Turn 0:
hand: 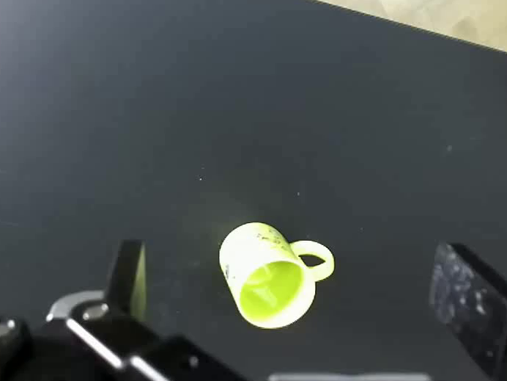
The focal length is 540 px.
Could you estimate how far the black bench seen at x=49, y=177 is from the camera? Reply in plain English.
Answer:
562 millimeters, roughly.
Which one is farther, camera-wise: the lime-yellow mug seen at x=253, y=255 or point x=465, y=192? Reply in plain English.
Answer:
Point x=465, y=192, it's more distant.
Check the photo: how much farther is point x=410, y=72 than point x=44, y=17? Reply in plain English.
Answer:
About 126 millimeters.
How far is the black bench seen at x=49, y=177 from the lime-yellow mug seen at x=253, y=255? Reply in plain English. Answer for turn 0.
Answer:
About 235 millimeters apart.
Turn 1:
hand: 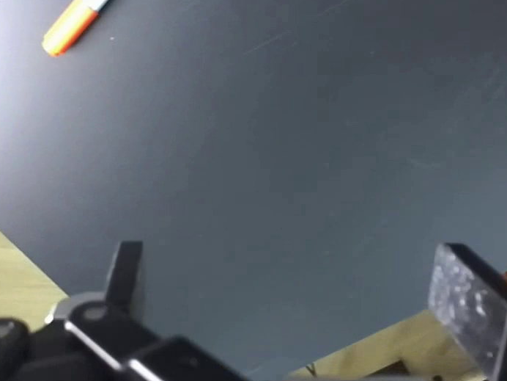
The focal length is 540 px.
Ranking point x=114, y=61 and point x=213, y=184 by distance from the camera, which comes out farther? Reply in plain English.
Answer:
point x=213, y=184
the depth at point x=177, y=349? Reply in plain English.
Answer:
94 millimeters or so.
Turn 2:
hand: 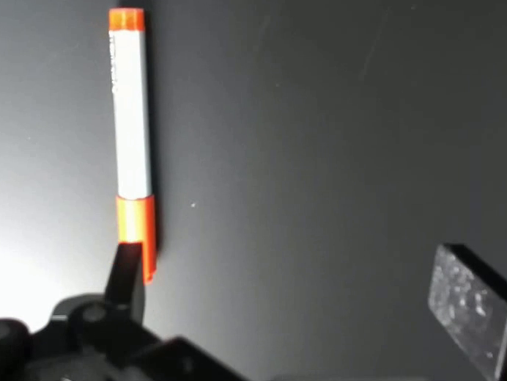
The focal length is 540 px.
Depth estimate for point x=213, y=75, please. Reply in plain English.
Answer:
It's about 274 millimeters away.
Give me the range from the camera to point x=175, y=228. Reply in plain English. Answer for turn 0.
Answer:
Roughly 622 millimeters from the viewpoint.
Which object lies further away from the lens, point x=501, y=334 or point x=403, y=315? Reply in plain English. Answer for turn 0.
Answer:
Point x=403, y=315 is more distant.
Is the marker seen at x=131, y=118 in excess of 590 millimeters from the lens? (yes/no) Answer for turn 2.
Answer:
No
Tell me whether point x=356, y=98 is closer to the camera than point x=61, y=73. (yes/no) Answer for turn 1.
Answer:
No
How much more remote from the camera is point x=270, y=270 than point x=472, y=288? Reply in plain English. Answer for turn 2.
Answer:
That's about 167 millimeters.
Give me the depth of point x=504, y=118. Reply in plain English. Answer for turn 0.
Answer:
It's about 688 millimeters away.
